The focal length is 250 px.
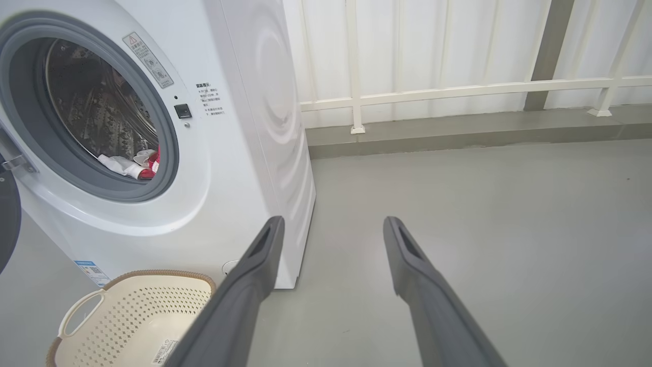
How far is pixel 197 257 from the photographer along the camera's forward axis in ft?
1.928

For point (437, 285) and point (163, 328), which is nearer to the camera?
point (437, 285)

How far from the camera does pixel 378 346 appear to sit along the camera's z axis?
523 millimetres

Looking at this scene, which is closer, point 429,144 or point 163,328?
point 163,328

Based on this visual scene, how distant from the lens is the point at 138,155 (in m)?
0.622

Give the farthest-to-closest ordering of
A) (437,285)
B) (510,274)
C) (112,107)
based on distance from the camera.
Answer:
(112,107)
(510,274)
(437,285)

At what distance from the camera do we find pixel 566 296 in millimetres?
546

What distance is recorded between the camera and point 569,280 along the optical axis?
57.6 cm

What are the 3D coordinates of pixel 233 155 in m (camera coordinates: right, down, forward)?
(-0.155, -0.083, 0.421)

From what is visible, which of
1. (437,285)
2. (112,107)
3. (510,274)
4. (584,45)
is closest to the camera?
(437,285)

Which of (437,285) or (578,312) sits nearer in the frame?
(437,285)

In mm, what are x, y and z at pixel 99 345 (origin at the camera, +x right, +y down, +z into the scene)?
(-499, 312, 530)

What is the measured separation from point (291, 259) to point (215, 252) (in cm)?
17.6

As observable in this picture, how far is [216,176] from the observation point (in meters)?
0.448

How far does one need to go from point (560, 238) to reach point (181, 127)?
0.971 meters

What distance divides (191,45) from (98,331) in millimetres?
626

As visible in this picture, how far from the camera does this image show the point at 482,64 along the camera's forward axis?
1.143m

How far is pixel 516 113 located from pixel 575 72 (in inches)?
11.10

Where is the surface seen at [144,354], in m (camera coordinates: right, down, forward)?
(-0.421, 0.349, 0.567)

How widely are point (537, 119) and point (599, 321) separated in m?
1.086

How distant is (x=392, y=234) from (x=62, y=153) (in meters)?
0.728

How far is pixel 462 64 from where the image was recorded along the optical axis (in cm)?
115.4

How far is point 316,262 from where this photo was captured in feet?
2.418
